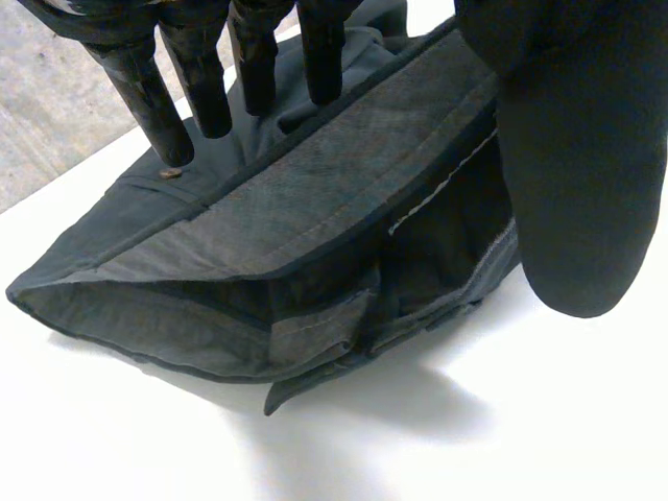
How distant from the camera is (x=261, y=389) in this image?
330 mm

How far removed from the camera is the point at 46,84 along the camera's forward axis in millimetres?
626

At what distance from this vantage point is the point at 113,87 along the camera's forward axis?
0.696m

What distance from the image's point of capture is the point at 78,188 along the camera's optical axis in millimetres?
592

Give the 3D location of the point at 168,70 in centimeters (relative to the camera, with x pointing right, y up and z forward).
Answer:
(-31.0, 34.2, 75.7)

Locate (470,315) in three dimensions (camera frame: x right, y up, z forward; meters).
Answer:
(0.114, -0.052, 0.344)

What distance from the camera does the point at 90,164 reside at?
65.7cm

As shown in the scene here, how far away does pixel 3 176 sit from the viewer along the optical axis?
0.606 metres

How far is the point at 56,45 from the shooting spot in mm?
628

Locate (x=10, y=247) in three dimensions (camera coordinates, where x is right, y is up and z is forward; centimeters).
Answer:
(-40.9, 0.8, 51.2)

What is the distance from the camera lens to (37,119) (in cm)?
62.4

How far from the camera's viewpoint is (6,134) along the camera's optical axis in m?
0.600
